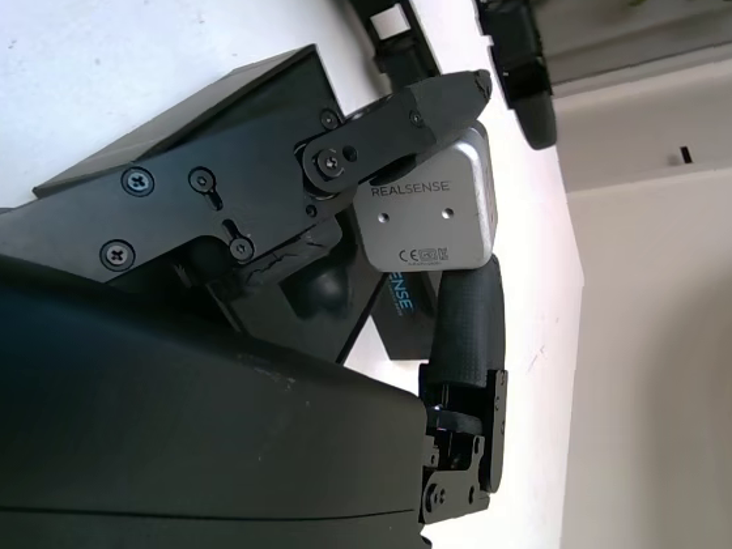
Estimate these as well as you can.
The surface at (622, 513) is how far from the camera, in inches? about 25.3in
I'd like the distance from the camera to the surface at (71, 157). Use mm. about 140mm
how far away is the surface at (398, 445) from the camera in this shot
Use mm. about 90mm
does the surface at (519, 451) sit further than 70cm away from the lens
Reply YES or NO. NO
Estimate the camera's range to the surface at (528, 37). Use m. about 0.246m
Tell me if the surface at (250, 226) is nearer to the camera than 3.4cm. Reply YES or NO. NO
